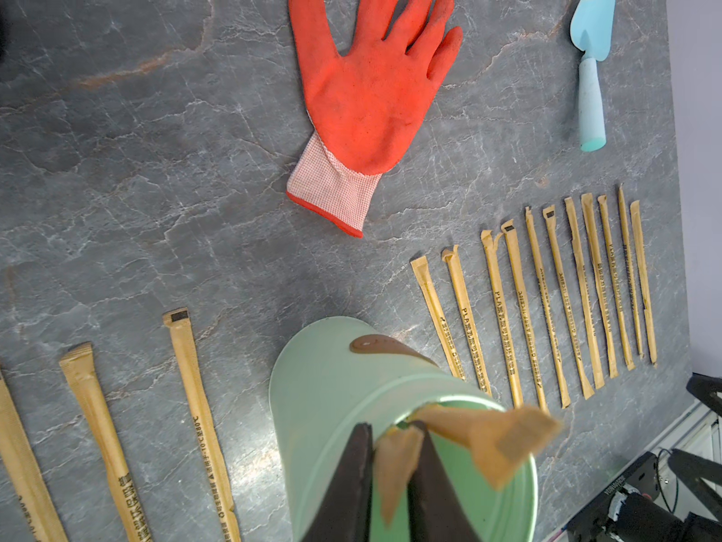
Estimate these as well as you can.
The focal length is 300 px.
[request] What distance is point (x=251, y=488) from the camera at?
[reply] The camera is separated from point (x=251, y=488) by 24.2 centimeters.
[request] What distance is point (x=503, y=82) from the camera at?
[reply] The camera is separated from point (x=503, y=82) by 30.9 centimeters.
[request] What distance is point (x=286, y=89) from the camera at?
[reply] The camera is separated from point (x=286, y=89) by 23.7 centimeters.
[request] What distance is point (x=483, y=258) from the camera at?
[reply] The camera is separated from point (x=483, y=258) by 31.1 centimeters.
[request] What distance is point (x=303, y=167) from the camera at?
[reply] The camera is separated from point (x=303, y=167) by 23.6 centimeters.
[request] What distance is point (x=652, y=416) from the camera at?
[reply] The camera is separated from point (x=652, y=416) by 43.7 centimeters.
